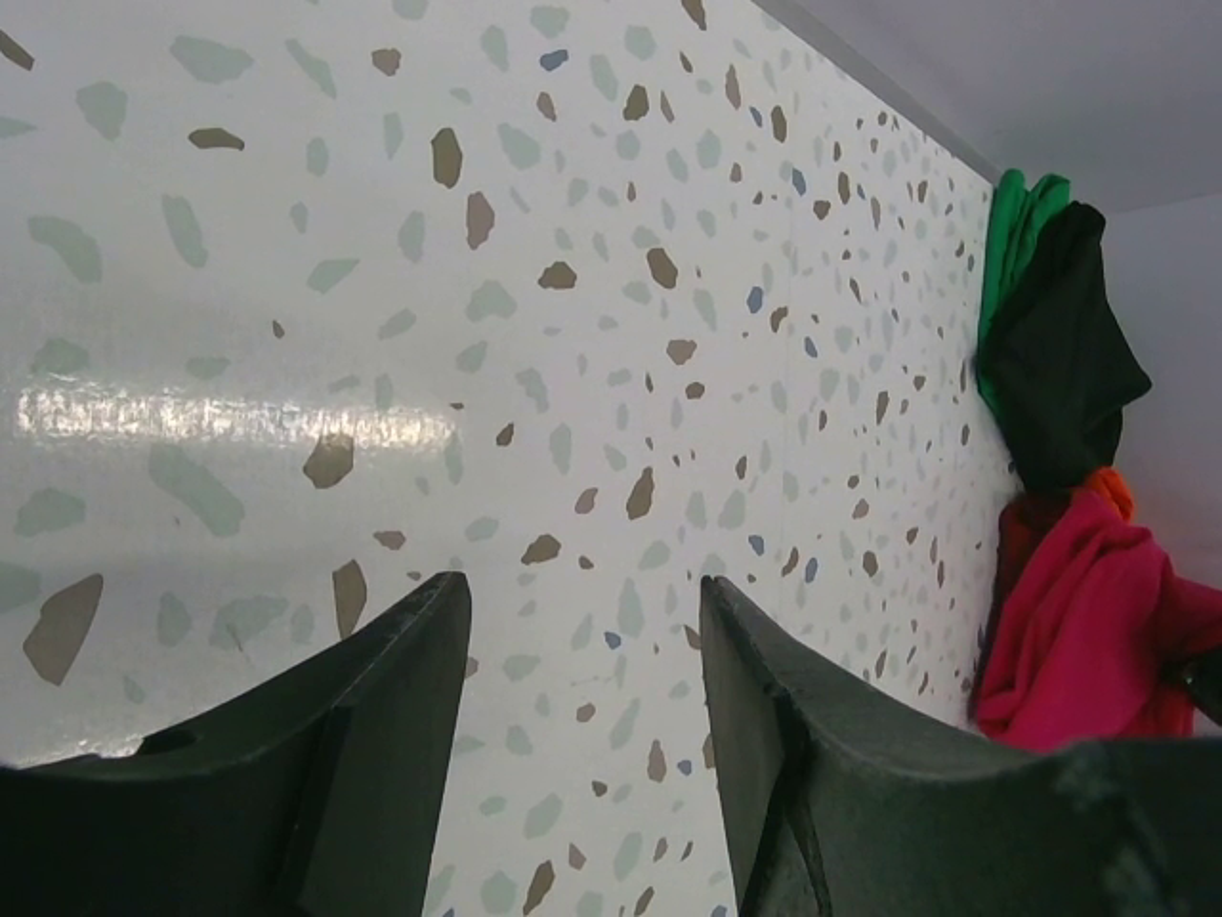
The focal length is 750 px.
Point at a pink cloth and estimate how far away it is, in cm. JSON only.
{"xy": [1100, 612], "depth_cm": 58.5}
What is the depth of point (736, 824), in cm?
10.4
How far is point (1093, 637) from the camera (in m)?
0.585
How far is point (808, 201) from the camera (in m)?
0.419
